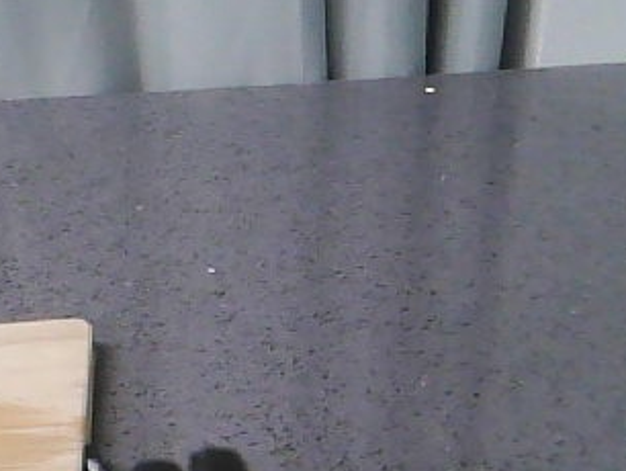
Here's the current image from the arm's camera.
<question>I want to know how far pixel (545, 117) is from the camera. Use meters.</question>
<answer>0.668 metres</answer>
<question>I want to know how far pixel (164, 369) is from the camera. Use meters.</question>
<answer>0.440 metres</answer>
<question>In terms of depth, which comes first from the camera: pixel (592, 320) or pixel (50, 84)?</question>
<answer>Pixel (592, 320)</answer>
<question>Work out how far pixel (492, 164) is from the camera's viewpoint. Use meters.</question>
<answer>0.612 metres</answer>
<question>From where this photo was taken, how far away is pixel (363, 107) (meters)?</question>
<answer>0.684 metres</answer>
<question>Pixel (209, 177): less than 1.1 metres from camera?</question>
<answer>Yes</answer>
